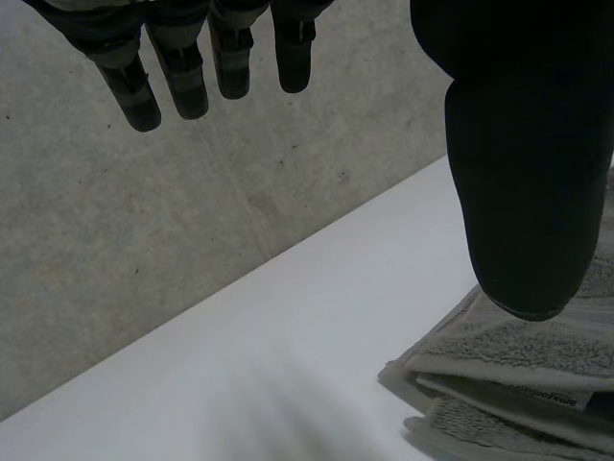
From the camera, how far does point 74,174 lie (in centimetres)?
55.6

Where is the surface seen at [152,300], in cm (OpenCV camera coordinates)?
(-25.9, 11.0, 62.3)

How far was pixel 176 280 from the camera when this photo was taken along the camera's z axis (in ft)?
2.091

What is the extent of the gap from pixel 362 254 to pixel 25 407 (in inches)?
21.60

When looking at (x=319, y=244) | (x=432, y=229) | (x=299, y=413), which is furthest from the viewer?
(x=319, y=244)

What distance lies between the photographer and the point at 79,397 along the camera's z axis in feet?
1.669

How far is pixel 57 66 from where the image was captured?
0.533 meters

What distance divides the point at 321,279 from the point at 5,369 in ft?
1.569

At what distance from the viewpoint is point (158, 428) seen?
365mm

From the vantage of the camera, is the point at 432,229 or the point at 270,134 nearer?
the point at 432,229

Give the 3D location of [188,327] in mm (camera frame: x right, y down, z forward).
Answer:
(-183, 143, 575)

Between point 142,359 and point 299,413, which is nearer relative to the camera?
point 299,413

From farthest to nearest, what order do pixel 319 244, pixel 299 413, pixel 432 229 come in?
pixel 319 244, pixel 432 229, pixel 299 413

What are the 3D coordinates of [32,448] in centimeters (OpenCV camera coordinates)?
(-32.1, 24.9, 43.5)

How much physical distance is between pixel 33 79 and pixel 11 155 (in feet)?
0.363

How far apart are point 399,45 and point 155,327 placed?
733 millimetres

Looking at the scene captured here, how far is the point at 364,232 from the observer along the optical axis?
63.2 centimetres

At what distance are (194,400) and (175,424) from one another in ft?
0.096

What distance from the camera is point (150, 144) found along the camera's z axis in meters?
0.599

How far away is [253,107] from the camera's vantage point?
0.668 meters

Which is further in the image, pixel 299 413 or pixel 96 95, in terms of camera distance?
pixel 96 95

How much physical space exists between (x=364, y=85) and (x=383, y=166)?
0.555 feet

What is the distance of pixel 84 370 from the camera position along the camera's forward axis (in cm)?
58.6
